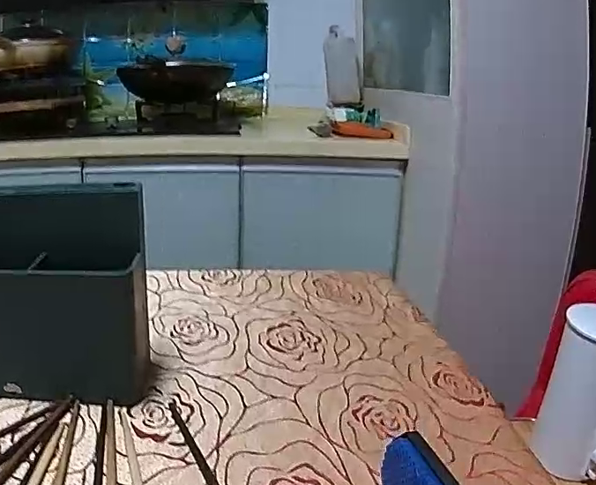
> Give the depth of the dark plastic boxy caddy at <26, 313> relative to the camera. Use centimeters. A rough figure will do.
~36 cm.
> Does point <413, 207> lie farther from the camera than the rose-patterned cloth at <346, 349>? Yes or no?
Yes.
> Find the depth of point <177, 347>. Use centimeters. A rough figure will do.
~50 cm.
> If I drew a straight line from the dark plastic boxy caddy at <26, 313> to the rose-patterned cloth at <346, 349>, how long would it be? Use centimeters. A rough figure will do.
~30 cm.
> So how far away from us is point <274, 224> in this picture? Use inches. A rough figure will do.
~50 in.
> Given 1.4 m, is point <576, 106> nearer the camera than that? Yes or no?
Yes.
